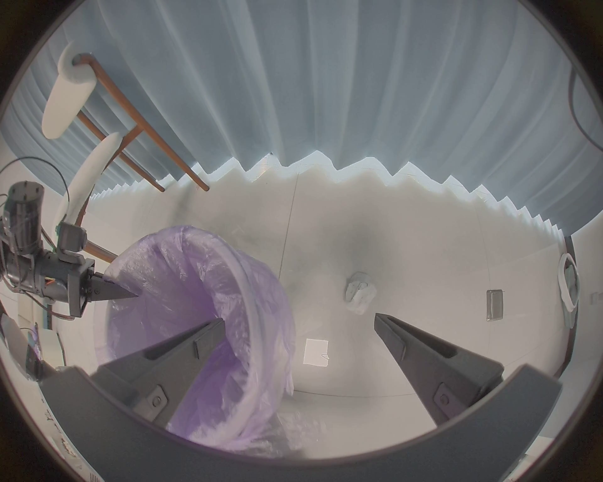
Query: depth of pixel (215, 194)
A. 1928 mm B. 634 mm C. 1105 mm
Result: B
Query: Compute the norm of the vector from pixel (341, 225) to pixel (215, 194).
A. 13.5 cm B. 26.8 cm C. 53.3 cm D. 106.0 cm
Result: C
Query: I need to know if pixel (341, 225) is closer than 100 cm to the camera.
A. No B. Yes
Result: B
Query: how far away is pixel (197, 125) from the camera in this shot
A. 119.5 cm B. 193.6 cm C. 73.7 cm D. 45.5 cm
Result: D
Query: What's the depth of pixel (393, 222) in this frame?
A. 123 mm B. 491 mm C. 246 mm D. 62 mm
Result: B
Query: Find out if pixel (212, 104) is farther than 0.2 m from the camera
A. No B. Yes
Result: B
